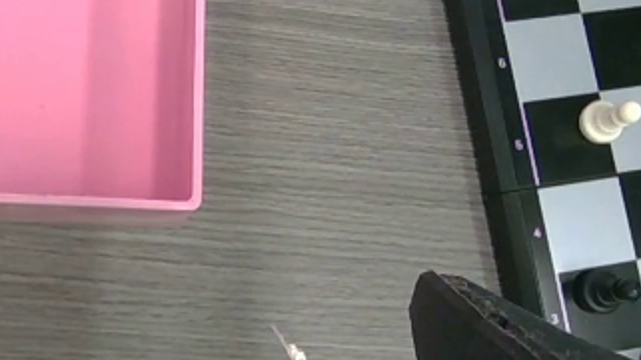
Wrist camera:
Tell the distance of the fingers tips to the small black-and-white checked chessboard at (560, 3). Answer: The straight-line distance between the gripper tips and the small black-and-white checked chessboard at (560, 3) is 8.7 in.
